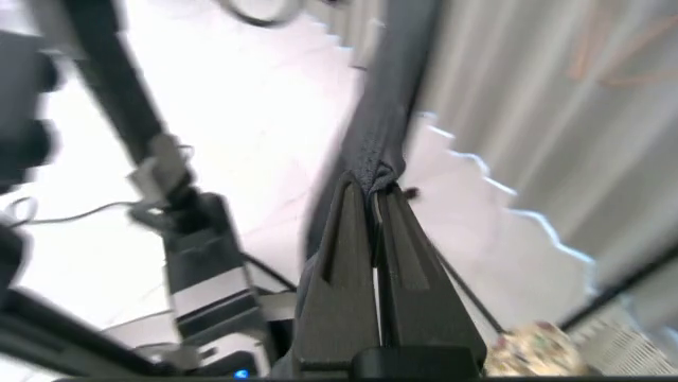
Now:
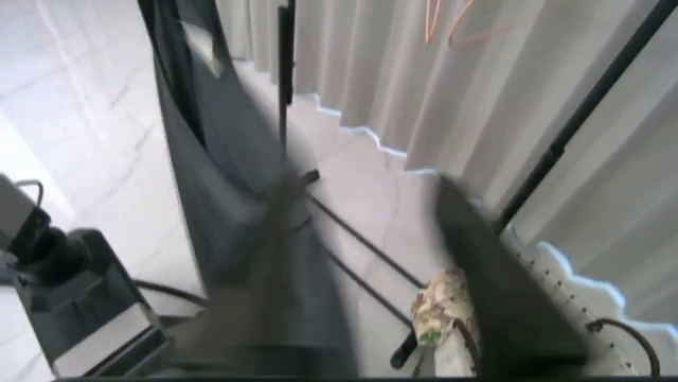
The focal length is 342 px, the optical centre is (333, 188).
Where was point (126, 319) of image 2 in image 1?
[230, 278]
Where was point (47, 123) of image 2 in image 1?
[197, 101]
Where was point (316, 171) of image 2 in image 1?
[415, 190]
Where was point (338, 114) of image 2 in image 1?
[450, 136]
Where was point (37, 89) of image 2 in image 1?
[196, 72]
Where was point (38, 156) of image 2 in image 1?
[186, 126]
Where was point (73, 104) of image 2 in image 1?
[219, 88]
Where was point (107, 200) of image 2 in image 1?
[228, 173]
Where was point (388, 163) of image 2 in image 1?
[492, 197]
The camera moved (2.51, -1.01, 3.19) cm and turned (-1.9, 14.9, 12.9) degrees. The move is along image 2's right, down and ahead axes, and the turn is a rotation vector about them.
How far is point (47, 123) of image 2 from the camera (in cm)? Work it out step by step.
In image 1: (197, 101)
Lens distortion: small
With the camera's turn undone = (197, 101) rotated by (1.9, -14.9, -12.9) degrees = (56, 123)
Parallax in x = 56 - 47 = 9 px, too small to triangulate
Estimated depth ≈ 156.0 cm
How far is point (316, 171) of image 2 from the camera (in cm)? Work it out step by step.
In image 1: (415, 190)
Lens distortion: small
With the camera's turn undone = (415, 190) rotated by (1.9, -14.9, -12.9) degrees = (322, 171)
Parallax in x = 322 - 316 = 6 px, too small to triangulate
Estimated depth ≈ 150.7 cm
